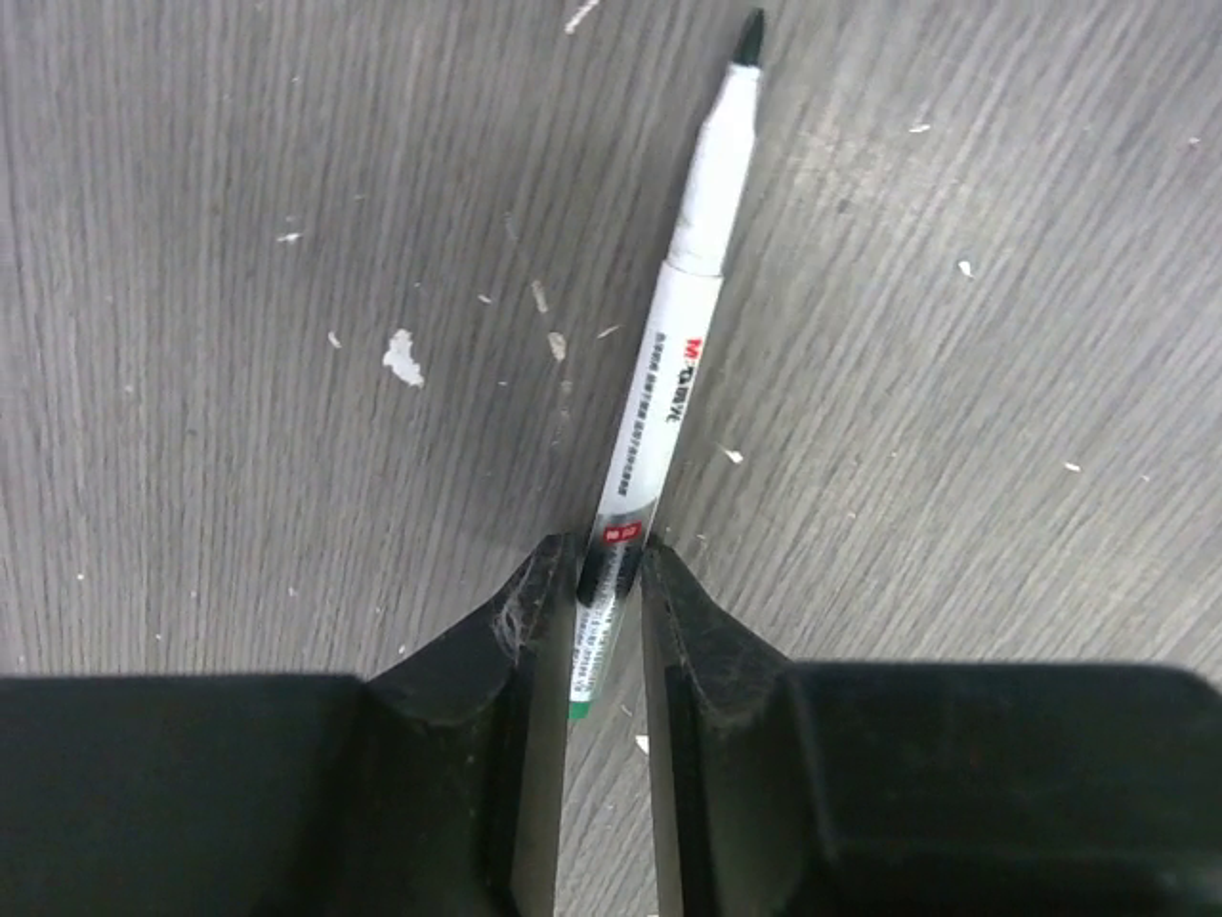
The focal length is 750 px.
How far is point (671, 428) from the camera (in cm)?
13.2
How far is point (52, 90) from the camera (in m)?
0.117
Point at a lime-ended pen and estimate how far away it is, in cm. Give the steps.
Position in the image: (690, 281)
Edges: (638, 356), (695, 372)
Apparent span = sqrt((695 - 638)**2 + (372 - 356)**2) = 59 px
Actual span ~ 1.0 cm
Distance = focal length * actual span / apparent span = 750 * 1.0 / 59 = 12.7 cm
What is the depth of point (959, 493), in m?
0.140
